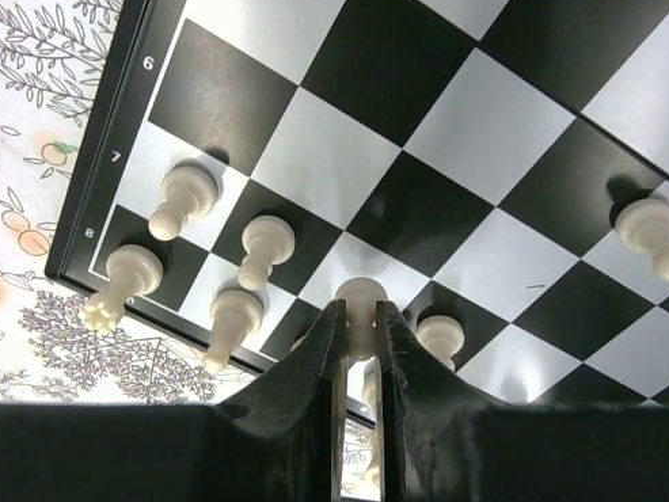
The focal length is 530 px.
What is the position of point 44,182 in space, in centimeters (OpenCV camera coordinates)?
(-9.9, -2.3, 18.6)

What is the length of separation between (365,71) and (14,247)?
0.154m

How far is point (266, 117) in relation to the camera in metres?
0.143

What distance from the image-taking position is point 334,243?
162 millimetres

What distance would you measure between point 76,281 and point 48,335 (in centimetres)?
6.1

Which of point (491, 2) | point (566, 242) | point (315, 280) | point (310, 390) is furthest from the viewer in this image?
point (315, 280)

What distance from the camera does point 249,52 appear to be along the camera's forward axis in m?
0.133

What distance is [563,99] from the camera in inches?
5.02

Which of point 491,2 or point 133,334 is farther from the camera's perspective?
point 133,334

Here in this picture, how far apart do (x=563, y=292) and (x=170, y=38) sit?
0.435 ft

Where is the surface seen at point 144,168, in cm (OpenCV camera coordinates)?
(-5.5, -2.4, 15.7)

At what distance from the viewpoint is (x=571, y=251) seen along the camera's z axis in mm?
152

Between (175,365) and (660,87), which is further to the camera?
(175,365)

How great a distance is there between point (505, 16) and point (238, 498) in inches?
4.53

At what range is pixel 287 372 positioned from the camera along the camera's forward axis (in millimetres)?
95

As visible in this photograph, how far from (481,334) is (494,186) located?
0.183ft

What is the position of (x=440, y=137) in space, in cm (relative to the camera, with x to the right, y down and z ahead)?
(2.8, -3.0, 13.8)

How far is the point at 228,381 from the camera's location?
233 millimetres

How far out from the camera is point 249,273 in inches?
5.76

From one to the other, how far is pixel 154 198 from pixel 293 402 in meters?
0.102

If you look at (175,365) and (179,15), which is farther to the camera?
(175,365)

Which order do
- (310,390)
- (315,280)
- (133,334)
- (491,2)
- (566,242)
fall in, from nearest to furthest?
(310,390) < (491,2) < (566,242) < (315,280) < (133,334)

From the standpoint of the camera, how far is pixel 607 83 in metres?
0.124
